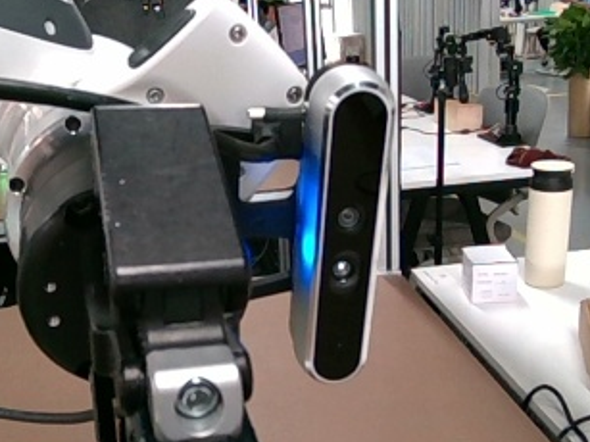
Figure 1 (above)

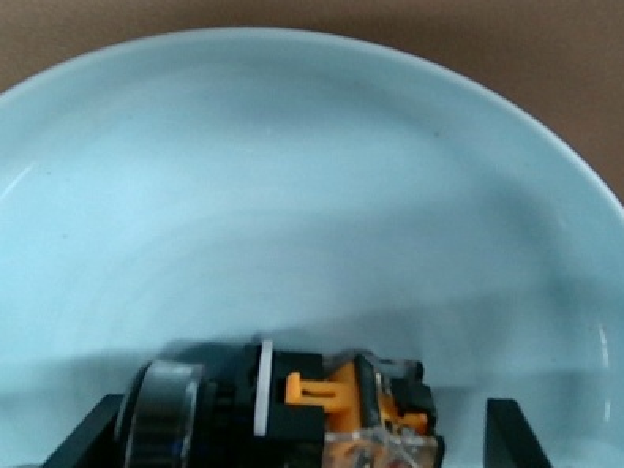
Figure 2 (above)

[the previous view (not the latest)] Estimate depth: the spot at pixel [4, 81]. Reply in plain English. 21.5 cm, roughly.
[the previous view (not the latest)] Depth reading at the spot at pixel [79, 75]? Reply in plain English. The camera is 25.5 cm from the spot at pixel [79, 75].
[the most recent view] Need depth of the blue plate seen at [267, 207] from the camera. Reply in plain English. Somewhere near 13.7 cm.
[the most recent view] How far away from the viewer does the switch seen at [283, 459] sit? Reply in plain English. Its depth is about 12.8 cm.
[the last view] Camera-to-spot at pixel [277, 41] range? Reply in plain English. That's 11.2 cm.
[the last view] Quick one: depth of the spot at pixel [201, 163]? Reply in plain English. The spot at pixel [201, 163] sits about 13.3 cm away.
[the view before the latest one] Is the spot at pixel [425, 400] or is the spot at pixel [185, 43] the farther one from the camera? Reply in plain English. Farther: the spot at pixel [425, 400]
